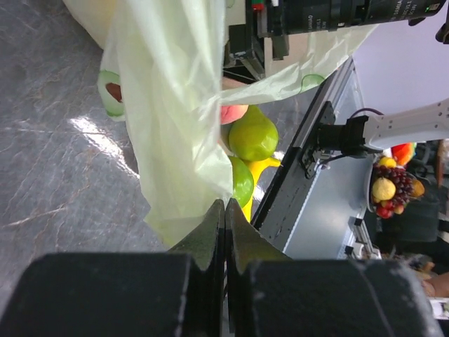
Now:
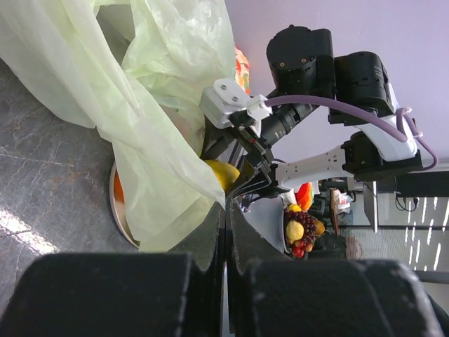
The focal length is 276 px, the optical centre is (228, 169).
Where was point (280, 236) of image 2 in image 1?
[364, 192]
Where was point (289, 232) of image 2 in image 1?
[376, 190]
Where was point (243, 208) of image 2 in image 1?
[321, 165]
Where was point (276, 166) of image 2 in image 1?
[366, 119]
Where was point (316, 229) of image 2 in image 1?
[413, 190]
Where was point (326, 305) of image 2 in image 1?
on the gripper
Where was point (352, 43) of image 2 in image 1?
out of view
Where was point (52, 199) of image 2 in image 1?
[87, 174]
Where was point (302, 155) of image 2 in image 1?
[410, 99]
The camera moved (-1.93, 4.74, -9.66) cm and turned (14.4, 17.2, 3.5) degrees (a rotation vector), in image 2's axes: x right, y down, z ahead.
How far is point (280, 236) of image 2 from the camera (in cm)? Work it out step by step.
In image 1: (364, 192)
Lens distortion: small
Corrected for the turn = (364, 192) rotated by (-14.4, -17.2, -3.5) degrees = (279, 254)
Shift in y = 254 - 236 = 18 px
Pixels from centre = 254 - 169 = 85 px
Depth = (focal length * move down - pixels from centre * move ahead) / shift = (276 * 4.74 - 85 * (-9.66)) / 18 = (1308.24 - (-821.1)) / 18 = 2129.34 / 18 = 118.3 cm
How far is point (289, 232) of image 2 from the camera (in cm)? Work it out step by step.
In image 1: (376, 190)
Lens distortion: small
Corrected for the turn = (376, 190) rotated by (-14.4, -17.2, -3.5) degrees = (288, 251)
Shift in y = 251 - 232 = 19 px
Pixels from centre = 251 - 169 = 82 px
Depth = (focal length * move down - pixels from centre * move ahead) / shift = (276 * 4.74 - 82 * (-9.66)) / 19 = (1308.24 - (-792.12)) / 19 = 2100.36 / 19 = 110.5 cm
